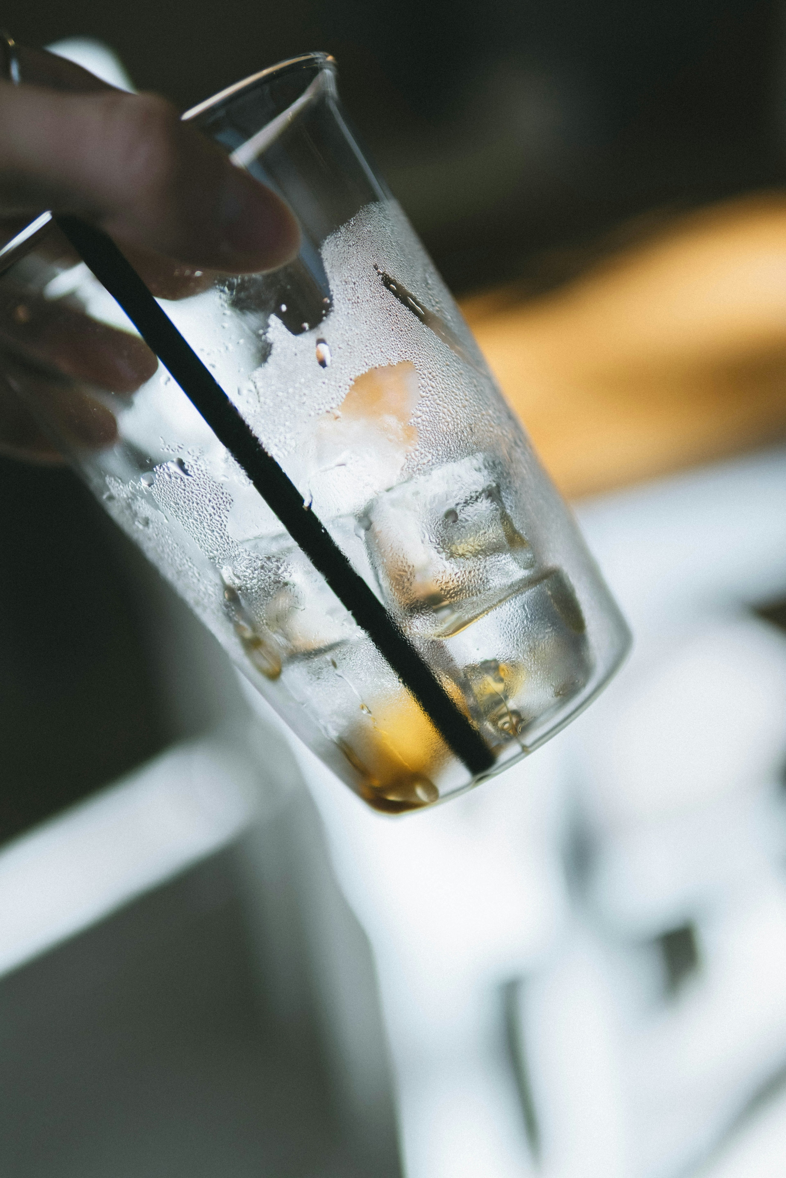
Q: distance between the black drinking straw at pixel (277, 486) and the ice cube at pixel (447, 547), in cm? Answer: That's roughly 3.6 centimeters.
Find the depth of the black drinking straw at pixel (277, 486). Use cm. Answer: It's roughly 22.9 centimeters from the lens.
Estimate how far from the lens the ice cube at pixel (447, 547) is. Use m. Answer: Depth: 0.247 meters.
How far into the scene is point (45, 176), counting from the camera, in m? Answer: Looks like 0.218 meters.
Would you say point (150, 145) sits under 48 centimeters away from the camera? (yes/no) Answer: Yes
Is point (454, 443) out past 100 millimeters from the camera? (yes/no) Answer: Yes
